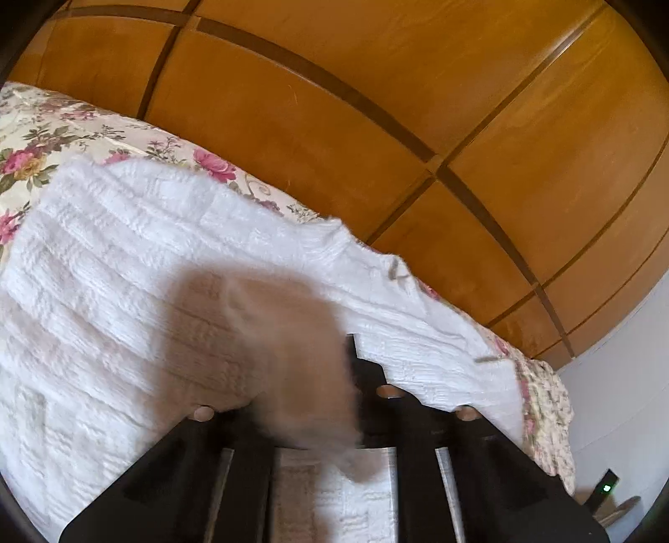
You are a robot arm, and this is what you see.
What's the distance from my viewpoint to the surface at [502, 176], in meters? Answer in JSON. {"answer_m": 0.294}
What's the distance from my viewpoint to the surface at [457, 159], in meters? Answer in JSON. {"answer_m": 0.288}
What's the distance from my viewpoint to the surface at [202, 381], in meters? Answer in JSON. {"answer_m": 0.117}
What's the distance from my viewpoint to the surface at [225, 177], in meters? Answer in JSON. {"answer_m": 0.228}
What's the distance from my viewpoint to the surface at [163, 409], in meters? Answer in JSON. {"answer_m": 0.096}
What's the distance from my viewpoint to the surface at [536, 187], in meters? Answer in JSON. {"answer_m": 0.295}
